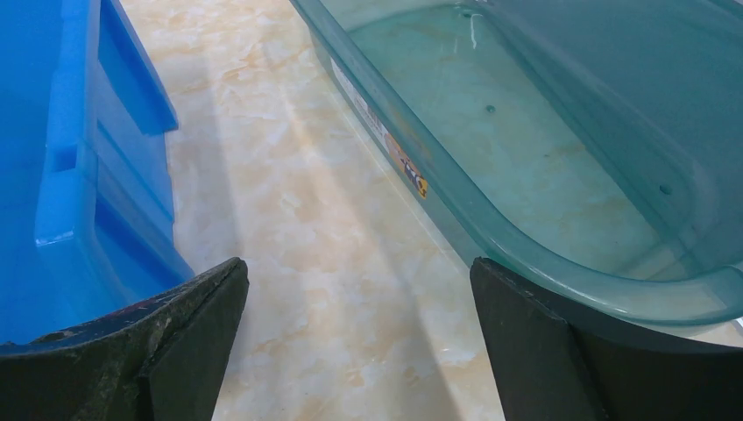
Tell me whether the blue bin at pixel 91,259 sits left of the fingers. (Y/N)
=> Y.
